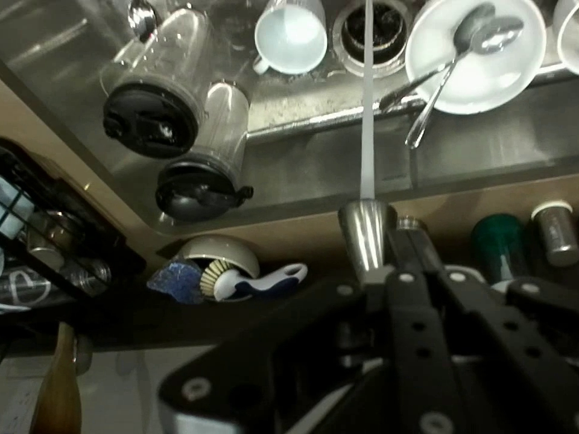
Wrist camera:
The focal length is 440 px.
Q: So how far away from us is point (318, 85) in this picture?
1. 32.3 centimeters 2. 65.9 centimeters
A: 2.
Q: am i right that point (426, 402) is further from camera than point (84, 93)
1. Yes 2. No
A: 2.
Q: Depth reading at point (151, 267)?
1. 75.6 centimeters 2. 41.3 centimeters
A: 1.
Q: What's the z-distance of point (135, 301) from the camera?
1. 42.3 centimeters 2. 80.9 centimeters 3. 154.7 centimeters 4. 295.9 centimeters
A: 2.
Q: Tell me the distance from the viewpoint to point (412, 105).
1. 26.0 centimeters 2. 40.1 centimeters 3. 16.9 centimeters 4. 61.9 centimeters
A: 4.
